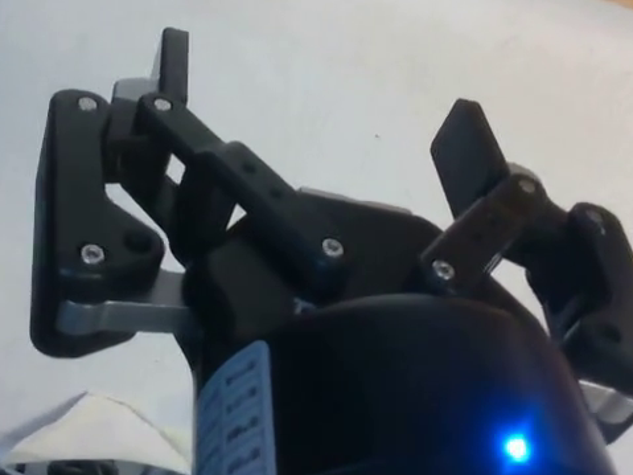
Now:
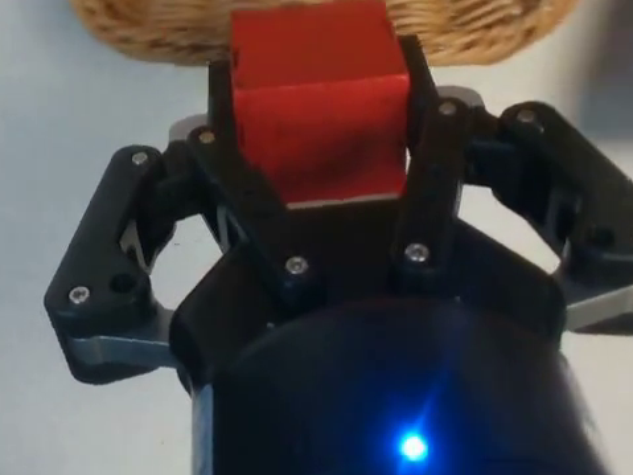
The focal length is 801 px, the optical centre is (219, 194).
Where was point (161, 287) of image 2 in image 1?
[339, 172]
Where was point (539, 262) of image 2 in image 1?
[630, 237]
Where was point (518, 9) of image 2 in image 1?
out of view
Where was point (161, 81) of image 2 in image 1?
out of view
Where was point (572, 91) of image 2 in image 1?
out of view
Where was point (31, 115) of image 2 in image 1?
out of view
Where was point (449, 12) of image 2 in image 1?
out of view
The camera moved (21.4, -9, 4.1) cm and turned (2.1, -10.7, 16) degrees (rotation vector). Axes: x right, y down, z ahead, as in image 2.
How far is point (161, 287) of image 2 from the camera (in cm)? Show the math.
Same point in image 1: (339, 172)
Lens distortion: small
Without the rotation = (339, 172) rotated by (-2.1, 10.7, -16) degrees = (489, 146)
Disparity in x = 489 - 161 = 328 px
Pixels from centre = 489 - 219 = 270 px
Depth = (focal length * move right - pixels from centre * move ahead) / disparity = (801 * 21.4 - 270 * 4.1) / 328 = (17141.4 - 1107) / 328 = 16034.4 / 328 = 48.9 cm
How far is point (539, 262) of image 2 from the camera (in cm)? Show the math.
Same point in image 1: (630, 237)
Lens distortion: small
Without the rotation = (630, 237) rotated by (-2.1, 10.7, -16) degrees = (839, 121)
Disparity in x = 839 - 539 = 300 px
Pixels from centre = 839 - 219 = 620 px
Depth = (focal length * move right - pixels from centre * move ahead) / disparity = (801 * 21.4 - 620 * 4.1) / 300 = (17141.4 - 2542) / 300 = 14599.4 / 300 = 48.7 cm
